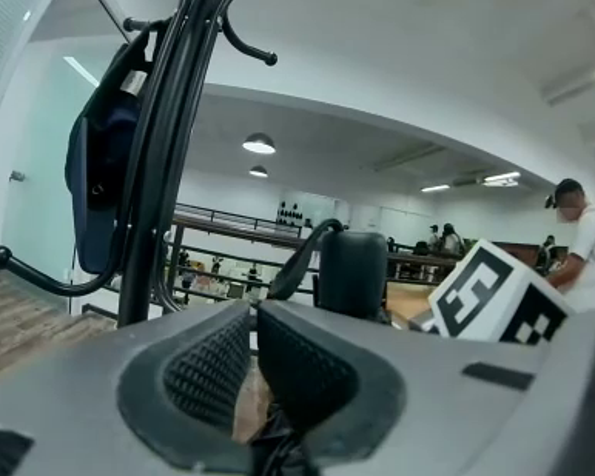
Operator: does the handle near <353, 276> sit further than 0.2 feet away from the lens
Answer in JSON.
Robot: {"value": true}
